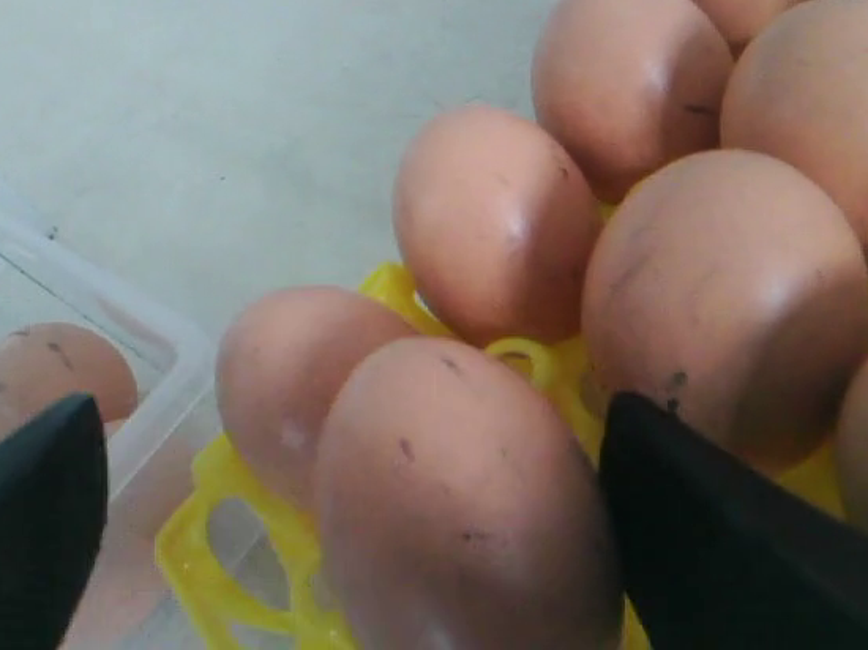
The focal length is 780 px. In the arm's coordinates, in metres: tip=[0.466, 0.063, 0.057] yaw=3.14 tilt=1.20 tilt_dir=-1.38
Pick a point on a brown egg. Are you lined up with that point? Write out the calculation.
Brown egg: pixel (467, 500)
Where the gripper would land if it went straight down: (499, 611)
Error right in the picture: about 0.020 m, ignoring height (the point only appears left of the landing spot because of the viewpoint)
Error up in the picture: about -0.020 m, ignoring height (the point only appears above the landing spot because of the viewpoint)
Picture right, in the arm's axes = (cos(yaw), sin(yaw)) = (cos(3.14), sin(3.14)) = (-1.000, 0.002)
Picture up, in the arm's axes = (-sin(yaw), cos(yaw)) = (-0.002, -1.000)
Move = error right * picture right + error up * picture up = 0.020 * (-1.000, 0.002) + (-0.020) * (-0.002, -1.000) = (-0.020, 0.020) m
New position = tip + move = (0.466, 0.063) + (-0.020, 0.020) = (0.446, 0.083) m
Distance to move = sqrt((-0.020)^2 + 0.020^2) = 0.028 m
Lined up (within 0.02 m)? 0.028 >= 0.02, so no
